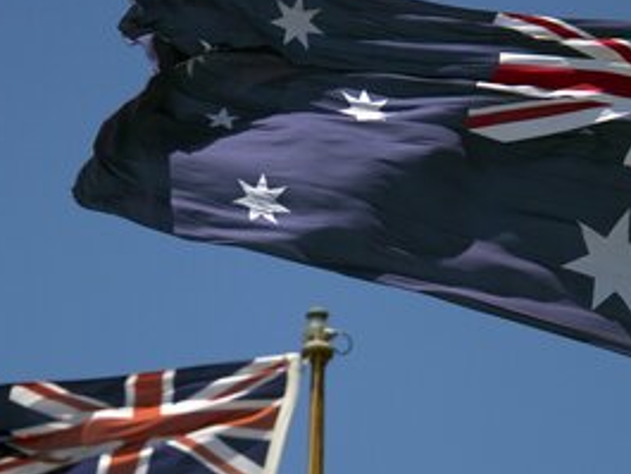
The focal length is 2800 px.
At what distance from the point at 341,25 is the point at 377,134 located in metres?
1.44

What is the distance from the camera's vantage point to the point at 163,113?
25.5 meters

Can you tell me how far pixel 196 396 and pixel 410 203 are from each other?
2417 millimetres

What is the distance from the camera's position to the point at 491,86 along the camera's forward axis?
23.9 m

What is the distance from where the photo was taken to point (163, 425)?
2306 centimetres

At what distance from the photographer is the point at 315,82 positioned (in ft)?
81.9

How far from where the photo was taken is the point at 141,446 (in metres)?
23.1

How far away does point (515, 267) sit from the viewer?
74.1 feet

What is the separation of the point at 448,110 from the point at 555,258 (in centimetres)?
204

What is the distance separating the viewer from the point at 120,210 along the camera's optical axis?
81.9 feet

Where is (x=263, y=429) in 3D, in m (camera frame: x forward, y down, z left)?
(22.72, 1.57, 0.43)

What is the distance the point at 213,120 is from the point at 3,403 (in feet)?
11.2

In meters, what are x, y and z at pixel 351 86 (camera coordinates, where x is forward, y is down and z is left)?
(24.77, -1.32, -0.32)

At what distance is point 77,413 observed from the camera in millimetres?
23402

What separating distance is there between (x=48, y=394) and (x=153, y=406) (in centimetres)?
97

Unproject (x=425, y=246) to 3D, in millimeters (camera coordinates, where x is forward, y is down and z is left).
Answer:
(23055, 78, -901)

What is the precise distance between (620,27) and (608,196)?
1.63 m

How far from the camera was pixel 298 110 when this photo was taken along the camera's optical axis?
2484 cm
